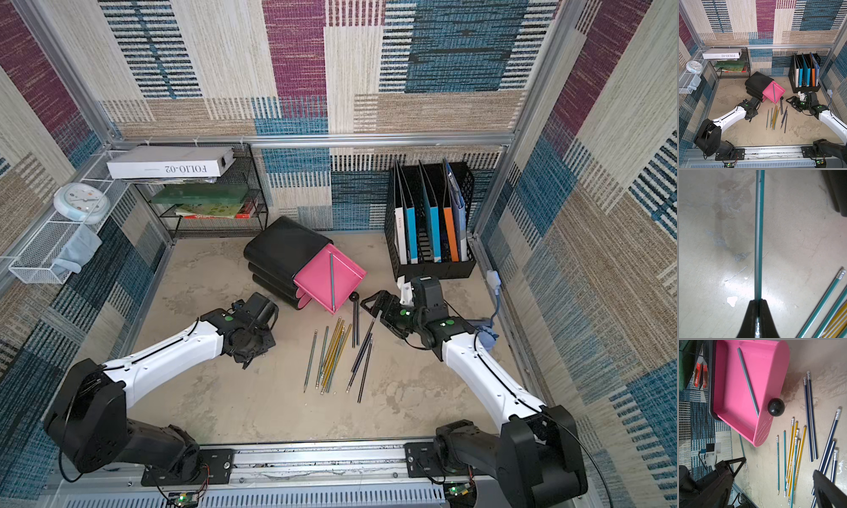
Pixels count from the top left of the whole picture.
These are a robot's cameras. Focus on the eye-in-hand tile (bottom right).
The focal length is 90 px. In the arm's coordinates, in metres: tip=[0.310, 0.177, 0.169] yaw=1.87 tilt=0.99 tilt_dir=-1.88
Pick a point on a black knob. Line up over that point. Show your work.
Black knob: pixel (775, 409)
Where the gripper would land: (831, 452)
Offset right in the image: about -0.045 m
Offset up in the image: about 0.075 m
Image right, in the arm's axes = (cos(yaw), sin(yaw)) = (cos(1.87), sin(1.87)) = (-0.295, 0.956)
Image up, in the arm's axes = (-sin(yaw), cos(yaw)) = (-0.956, -0.295)
Move = offset right * image right + offset up * image up = -0.045 * (-0.295, 0.956) + 0.075 * (-0.956, -0.295) = (-0.058, -0.065) m
Goal = tip + move = (0.310, 0.177) + (-0.058, -0.065) = (0.252, 0.112) m
Length of the move = sqrt((-0.058)^2 + (-0.065)^2) = 0.087 m
Lined up before the move (within 0.02 m)? 0.087 >= 0.02, so no
